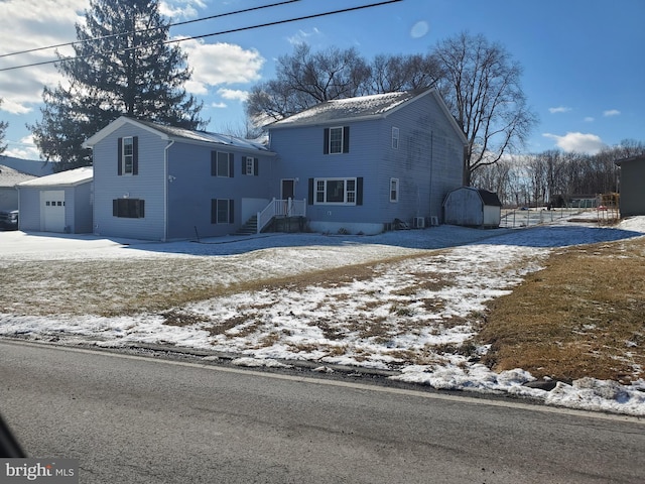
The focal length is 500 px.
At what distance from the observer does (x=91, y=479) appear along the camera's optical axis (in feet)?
10.8

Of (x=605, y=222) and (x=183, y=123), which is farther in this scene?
(x=183, y=123)

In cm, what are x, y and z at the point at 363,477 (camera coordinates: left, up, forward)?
(-28, -160, 338)

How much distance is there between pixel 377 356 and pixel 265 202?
2376 cm

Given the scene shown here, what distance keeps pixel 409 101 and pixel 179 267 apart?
724 inches

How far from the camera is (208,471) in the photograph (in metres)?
3.44

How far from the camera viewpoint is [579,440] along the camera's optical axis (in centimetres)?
396

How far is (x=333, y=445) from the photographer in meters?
3.88

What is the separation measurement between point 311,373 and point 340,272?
22.8 feet

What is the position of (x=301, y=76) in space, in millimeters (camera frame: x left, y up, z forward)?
(2339, 18768, 56312)

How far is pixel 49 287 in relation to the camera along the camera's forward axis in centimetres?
1141

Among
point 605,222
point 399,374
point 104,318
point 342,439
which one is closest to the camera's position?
point 342,439

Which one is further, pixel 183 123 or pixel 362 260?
pixel 183 123

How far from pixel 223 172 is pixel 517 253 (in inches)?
644

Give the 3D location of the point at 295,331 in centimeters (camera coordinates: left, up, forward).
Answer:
(41, -138, 770)

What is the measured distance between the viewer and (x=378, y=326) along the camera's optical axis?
308 inches

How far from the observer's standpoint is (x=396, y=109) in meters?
26.7

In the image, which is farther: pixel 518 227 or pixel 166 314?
pixel 518 227

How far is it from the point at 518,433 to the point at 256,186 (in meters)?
25.9

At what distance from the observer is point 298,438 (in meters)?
4.01

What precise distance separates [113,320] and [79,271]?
5.78 metres

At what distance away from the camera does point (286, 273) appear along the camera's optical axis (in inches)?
542

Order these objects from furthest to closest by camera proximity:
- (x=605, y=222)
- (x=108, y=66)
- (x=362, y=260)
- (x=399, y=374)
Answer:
(x=108, y=66)
(x=605, y=222)
(x=362, y=260)
(x=399, y=374)
